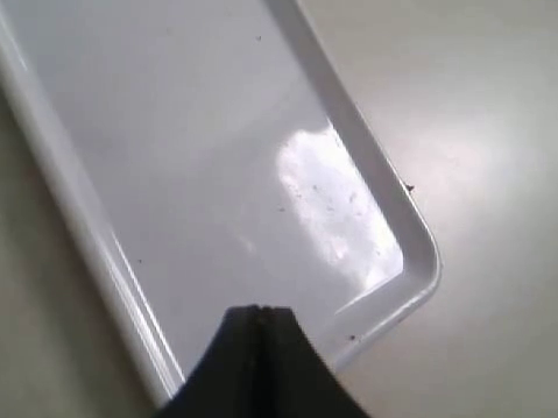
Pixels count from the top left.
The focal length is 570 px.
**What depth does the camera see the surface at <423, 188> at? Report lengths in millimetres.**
369 millimetres

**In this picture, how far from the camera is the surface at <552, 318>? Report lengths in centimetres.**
39.5 centimetres

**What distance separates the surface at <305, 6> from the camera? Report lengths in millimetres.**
372 millimetres

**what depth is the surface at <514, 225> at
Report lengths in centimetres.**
41.5 centimetres

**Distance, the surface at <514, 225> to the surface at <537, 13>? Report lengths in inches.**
12.2 inches

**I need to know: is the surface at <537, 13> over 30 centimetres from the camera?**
Yep

